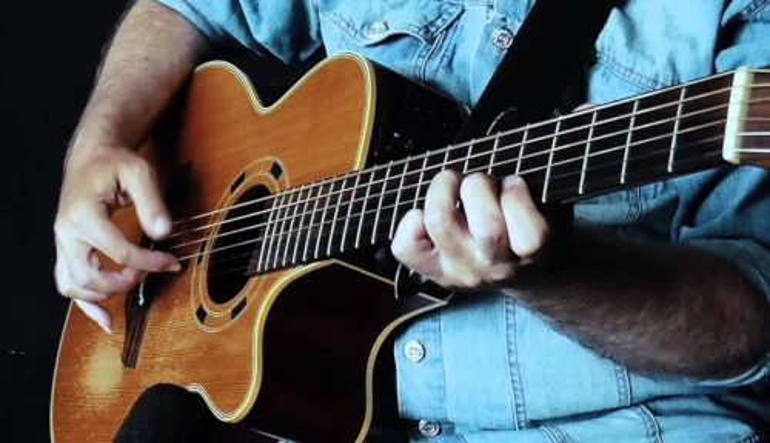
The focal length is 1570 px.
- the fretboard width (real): 5.0 centimetres
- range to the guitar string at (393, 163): 117.6 centimetres
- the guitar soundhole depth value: 134.3 centimetres
